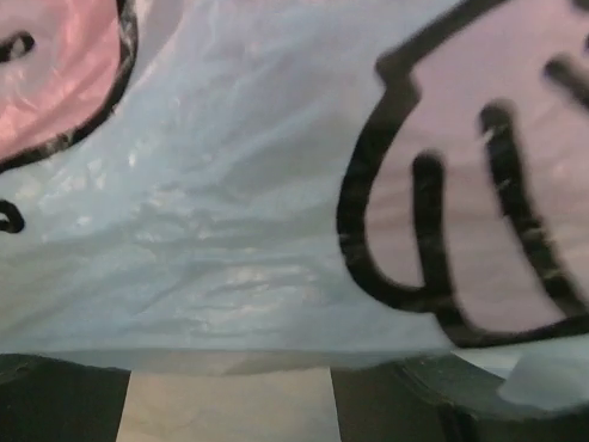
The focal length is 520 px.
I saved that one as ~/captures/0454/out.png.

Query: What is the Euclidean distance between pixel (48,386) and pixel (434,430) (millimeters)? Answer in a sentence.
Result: The Euclidean distance from pixel (48,386) to pixel (434,430) measures 60 mm.
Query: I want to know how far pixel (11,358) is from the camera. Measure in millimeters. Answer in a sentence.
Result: Seen from the camera, pixel (11,358) lies at a depth of 82 mm.
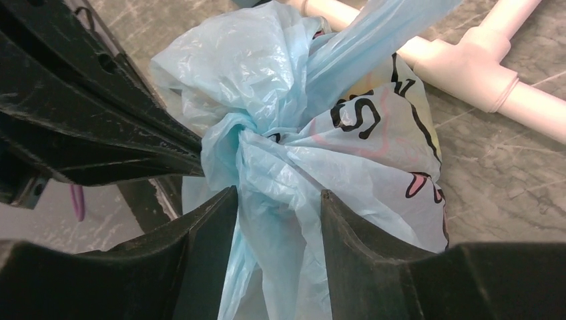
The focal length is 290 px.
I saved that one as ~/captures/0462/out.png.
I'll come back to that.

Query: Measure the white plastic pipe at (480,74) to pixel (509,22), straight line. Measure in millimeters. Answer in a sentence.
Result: Measured in 3D, the distance from the white plastic pipe at (480,74) to pixel (509,22) is 46 mm.
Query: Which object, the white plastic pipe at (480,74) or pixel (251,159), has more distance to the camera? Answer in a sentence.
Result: Of the white plastic pipe at (480,74) and pixel (251,159), the more distant from the viewpoint is the white plastic pipe at (480,74).
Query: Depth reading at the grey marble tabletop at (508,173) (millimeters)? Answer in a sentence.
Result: In camera coordinates, the grey marble tabletop at (508,173) has a depth of 225 mm.
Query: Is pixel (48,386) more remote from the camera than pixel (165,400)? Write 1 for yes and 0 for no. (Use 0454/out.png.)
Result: 0
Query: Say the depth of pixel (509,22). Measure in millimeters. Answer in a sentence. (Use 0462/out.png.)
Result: Pixel (509,22) lies at roughly 215 mm from the camera.
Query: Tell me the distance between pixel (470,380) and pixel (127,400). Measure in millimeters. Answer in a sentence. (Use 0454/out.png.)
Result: Pixel (127,400) lies at a distance from pixel (470,380) of about 89 mm.
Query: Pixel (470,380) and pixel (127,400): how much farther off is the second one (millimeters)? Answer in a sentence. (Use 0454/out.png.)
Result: How much farther pixel (127,400) is than pixel (470,380) from the camera: 50 mm.
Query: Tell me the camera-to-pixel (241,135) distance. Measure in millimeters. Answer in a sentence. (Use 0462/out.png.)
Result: The camera is separated from pixel (241,135) by 150 mm.
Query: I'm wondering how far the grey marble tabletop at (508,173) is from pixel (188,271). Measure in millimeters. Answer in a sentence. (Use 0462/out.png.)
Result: A straight line from pixel (188,271) to the grey marble tabletop at (508,173) would be 249 mm long.
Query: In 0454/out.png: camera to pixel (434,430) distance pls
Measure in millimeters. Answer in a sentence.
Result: The distance from the camera to pixel (434,430) is 63 mm.
